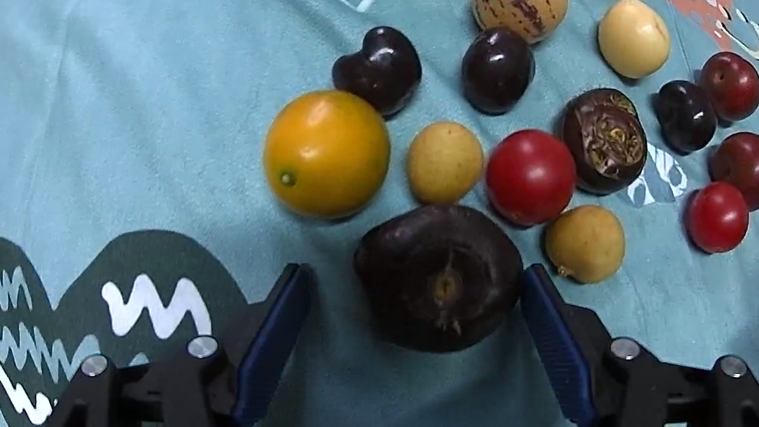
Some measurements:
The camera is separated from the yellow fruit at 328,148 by 4 inches.
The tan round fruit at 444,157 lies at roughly 5 inches from the camera.
